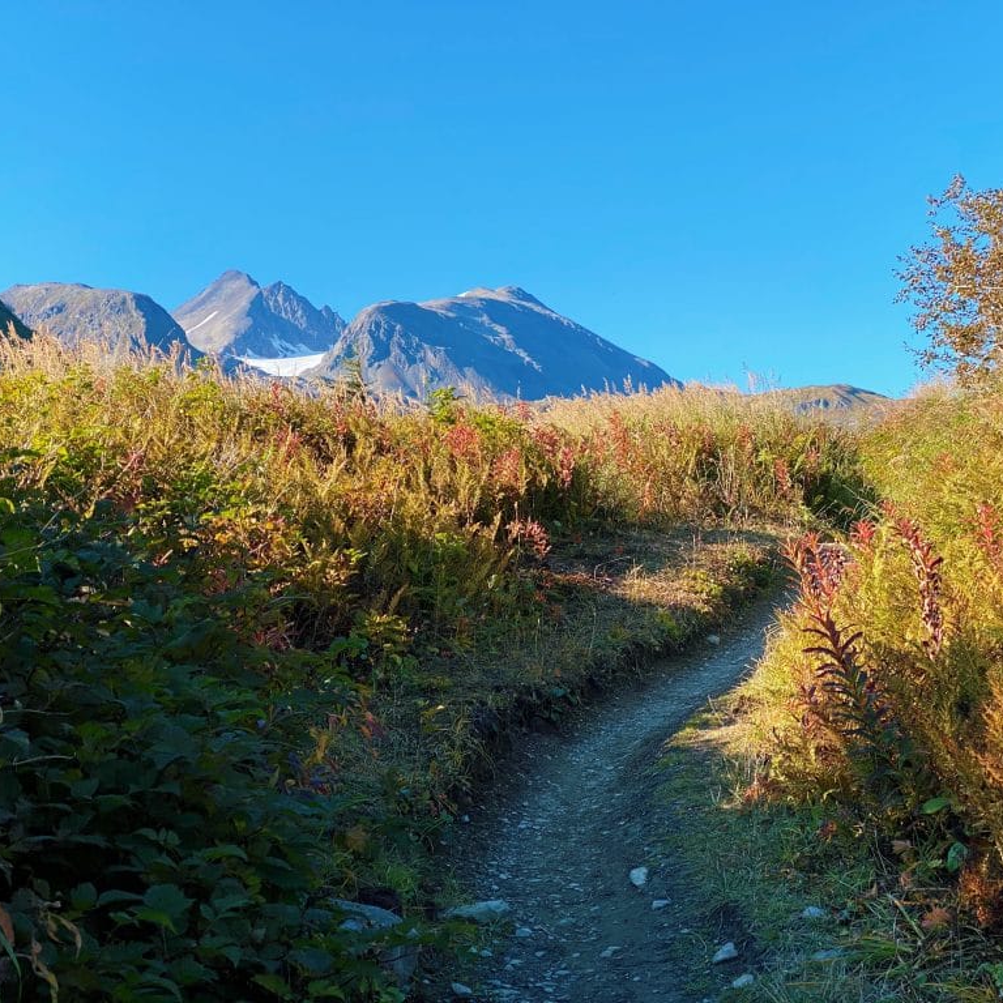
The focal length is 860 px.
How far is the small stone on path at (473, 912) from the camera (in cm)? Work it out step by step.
Opposite edges: (444, 917), (510, 908)
True size ≈ 31.0 cm
Apparent size = √((510 − 444)² + (917 − 908)²) = 67 px
Depth = focal length × true size / apparent size = 860 × 31.0 / 67 = 397.9 cm
